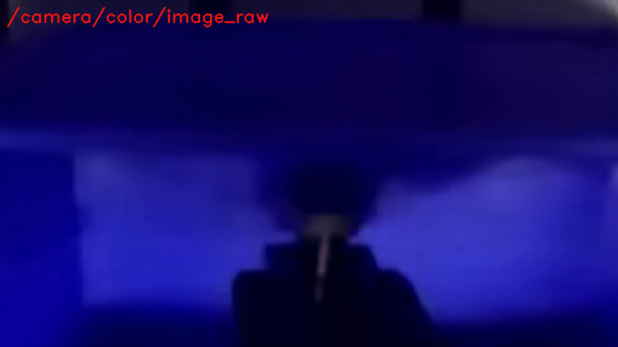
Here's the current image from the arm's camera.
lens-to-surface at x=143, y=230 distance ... 20.7 cm
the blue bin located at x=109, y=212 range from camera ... 20.5 cm
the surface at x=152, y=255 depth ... 21.0 cm
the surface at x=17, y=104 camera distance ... 13.0 cm
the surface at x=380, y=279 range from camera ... 16.5 cm
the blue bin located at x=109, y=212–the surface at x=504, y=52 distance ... 9.8 cm
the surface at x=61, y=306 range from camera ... 20.4 cm
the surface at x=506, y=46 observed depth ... 17.3 cm
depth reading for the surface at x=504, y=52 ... 17.0 cm
